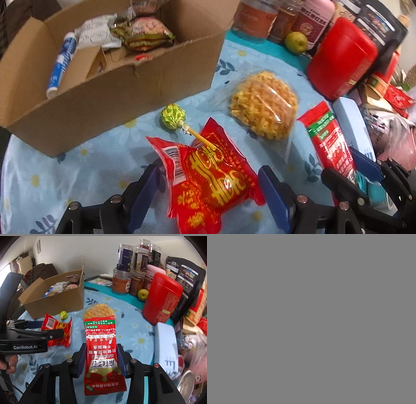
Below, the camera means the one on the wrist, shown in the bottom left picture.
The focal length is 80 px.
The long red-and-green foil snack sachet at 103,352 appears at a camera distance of 11.0 centimetres.
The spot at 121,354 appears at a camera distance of 9.0 centimetres.
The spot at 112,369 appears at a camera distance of 9.5 centimetres.
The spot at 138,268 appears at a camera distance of 23.2 centimetres.
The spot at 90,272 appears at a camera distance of 59.2 centimetres.
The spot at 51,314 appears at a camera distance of 24.2 centimetres.
